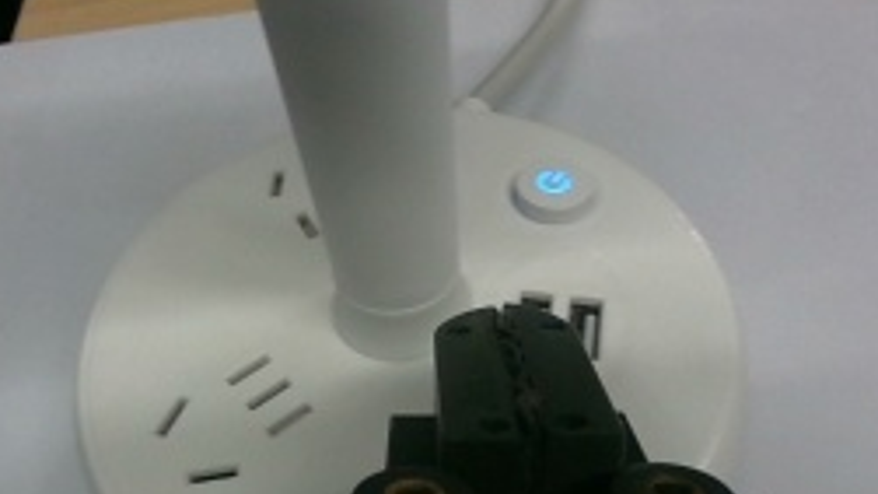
Prompt: I'm curious how wide the power button at (554, 190) is. (Unit: centimetres) Leave out the unit.
Response: 1.5

